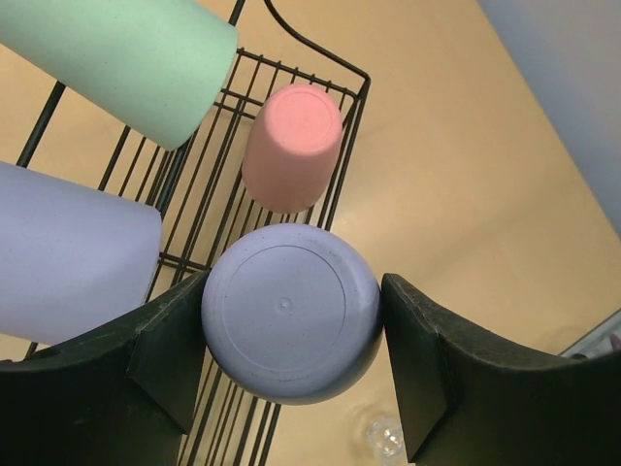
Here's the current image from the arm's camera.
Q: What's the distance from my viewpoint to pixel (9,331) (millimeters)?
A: 170 millimeters.
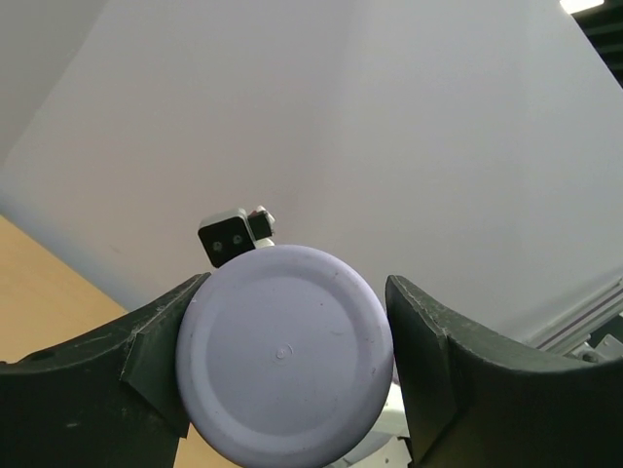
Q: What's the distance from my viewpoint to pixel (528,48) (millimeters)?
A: 591 millimeters.
